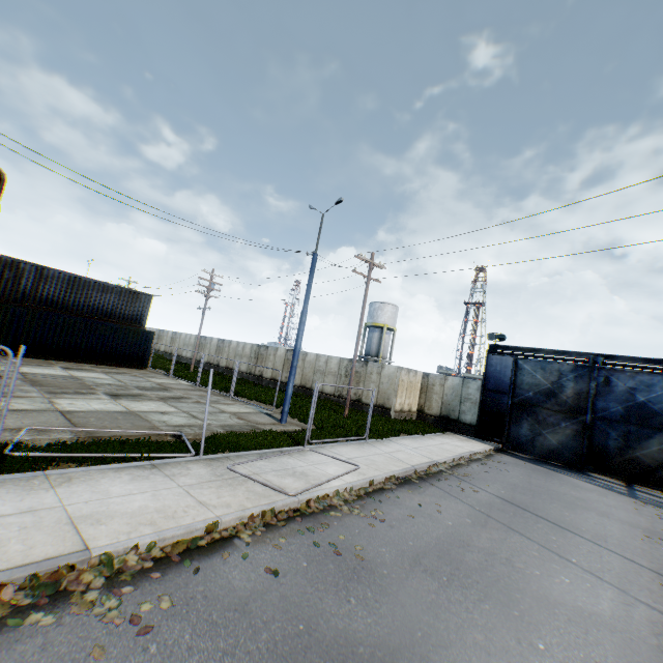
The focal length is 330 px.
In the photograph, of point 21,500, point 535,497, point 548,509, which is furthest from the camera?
point 535,497

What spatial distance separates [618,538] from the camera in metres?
8.57

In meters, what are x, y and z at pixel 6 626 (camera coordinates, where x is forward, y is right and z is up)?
(3.20, -3.13, -2.84)

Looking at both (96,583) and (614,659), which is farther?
(614,659)

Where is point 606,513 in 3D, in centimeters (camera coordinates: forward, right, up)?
(1058, 878, -580)

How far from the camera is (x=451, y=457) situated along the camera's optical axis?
13.8 m

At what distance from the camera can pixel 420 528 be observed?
6984mm

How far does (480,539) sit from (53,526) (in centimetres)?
757

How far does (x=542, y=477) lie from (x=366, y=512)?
1096cm

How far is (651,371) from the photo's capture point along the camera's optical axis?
16703 mm

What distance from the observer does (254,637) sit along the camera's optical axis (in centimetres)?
358

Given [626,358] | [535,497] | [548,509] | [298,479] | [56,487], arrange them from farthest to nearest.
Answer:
1. [626,358]
2. [535,497]
3. [548,509]
4. [298,479]
5. [56,487]

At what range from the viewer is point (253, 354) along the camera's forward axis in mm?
31672

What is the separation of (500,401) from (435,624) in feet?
61.4

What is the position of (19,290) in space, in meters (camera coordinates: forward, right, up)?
(21.47, -20.23, 2.65)

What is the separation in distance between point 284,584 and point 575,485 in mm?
14503

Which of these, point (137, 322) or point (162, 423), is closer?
point (162, 423)

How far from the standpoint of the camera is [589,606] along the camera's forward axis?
209 inches

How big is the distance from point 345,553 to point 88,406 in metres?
10.3

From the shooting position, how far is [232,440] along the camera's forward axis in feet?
34.0

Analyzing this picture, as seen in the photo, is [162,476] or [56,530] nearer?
[56,530]

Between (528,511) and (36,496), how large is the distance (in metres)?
11.3

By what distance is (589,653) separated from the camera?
14.0ft
